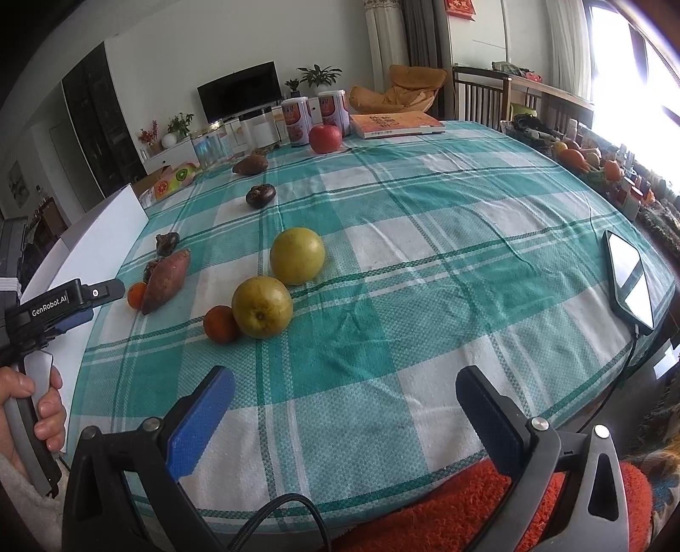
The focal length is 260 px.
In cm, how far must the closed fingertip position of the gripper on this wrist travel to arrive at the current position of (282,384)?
7.0

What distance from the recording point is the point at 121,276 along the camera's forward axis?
313 millimetres

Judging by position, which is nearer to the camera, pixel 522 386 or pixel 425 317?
pixel 522 386

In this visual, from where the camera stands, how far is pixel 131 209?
1.209 feet

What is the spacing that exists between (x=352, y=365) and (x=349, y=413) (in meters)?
0.035

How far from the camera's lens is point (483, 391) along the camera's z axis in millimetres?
84

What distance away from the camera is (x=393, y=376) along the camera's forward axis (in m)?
0.169

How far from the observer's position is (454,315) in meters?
0.193

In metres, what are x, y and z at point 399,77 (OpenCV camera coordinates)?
(0.498, -1.944, 1.743)

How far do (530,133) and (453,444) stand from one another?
916 mm

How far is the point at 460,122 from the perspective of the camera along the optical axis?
22.93 inches

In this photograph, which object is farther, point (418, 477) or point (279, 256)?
point (279, 256)

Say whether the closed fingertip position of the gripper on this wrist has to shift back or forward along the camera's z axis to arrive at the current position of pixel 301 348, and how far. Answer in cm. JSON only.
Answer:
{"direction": "forward", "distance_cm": 6.3}

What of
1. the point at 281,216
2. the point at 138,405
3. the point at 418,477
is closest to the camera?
the point at 418,477

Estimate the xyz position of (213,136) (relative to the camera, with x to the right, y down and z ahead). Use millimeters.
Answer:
(-302, -359, 471)

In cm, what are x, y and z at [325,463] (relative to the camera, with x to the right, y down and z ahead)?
(-1.2, 10.5, 13.5)

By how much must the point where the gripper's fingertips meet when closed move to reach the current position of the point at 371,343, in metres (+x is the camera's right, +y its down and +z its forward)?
(0.019, 0.001, 0.058)

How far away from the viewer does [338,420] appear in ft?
0.502

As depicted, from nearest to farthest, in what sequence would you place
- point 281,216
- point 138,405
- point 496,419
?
point 496,419
point 138,405
point 281,216

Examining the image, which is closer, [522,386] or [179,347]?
[522,386]

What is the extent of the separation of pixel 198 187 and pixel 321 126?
301 mm

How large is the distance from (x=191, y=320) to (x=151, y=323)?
6.5 cm

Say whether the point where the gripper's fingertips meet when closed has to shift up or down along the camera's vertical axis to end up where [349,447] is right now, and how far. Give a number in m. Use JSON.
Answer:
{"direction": "down", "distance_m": 0.059}

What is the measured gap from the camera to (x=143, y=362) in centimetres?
20.0

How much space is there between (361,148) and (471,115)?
2052mm

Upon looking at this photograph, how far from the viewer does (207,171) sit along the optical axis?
1.743ft

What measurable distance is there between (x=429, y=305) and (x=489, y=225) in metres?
0.145
